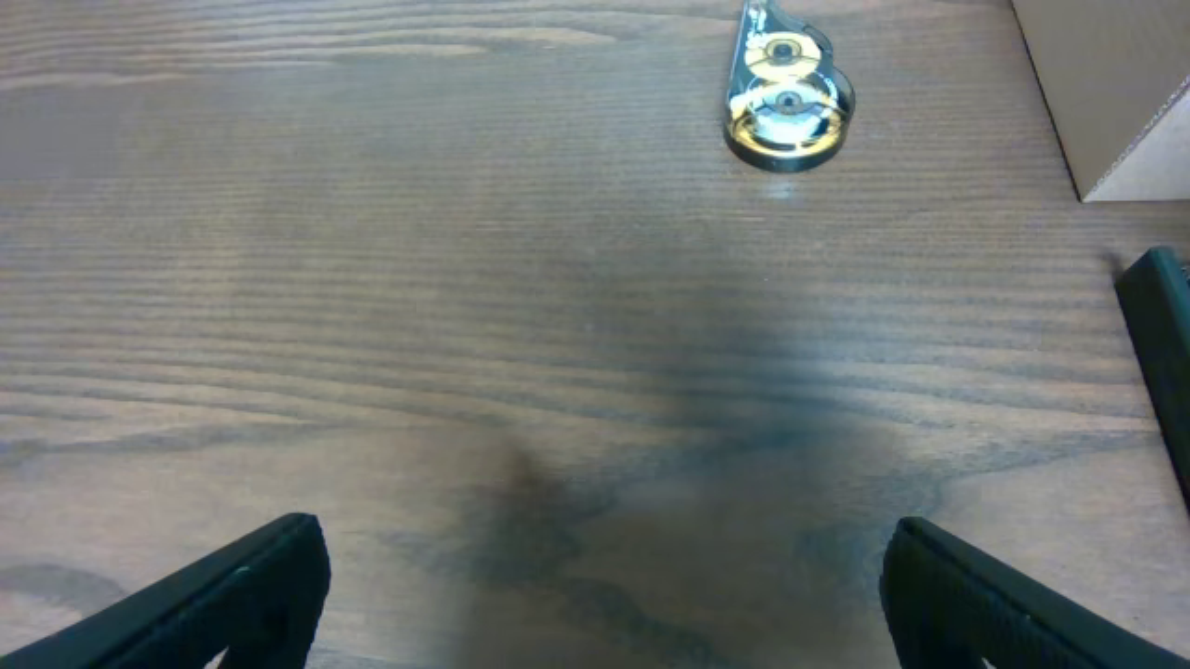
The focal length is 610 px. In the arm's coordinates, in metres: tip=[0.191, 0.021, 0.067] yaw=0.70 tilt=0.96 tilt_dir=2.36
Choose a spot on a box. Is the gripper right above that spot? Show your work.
Box: at (1109, 45)
Going straight down, the gripper lands at: (633, 595)
Error right in the image ≈ 0.153 m
Error up in the image ≈ 0.151 m
Image right, in the arm's axes = (cos(yaw), sin(yaw)) = (cos(0.70), sin(0.70)) = (0.765, 0.644)
Image up, in the arm's axes = (-sin(yaw), cos(yaw)) = (-0.644, 0.765)
Move = error right * image right + error up * image up = 0.153 * (0.765, 0.644) + 0.151 * (-0.644, 0.765) = (0.020, 0.214) m
New position = tip + move = (0.191, 0.021) + (0.020, 0.214) = (0.211, 0.235) m
Length of the move = sqrt(0.020^2 + 0.214^2) = 0.215 m
Lined up (within 0.02 m)? 0.215 >= 0.02, so no
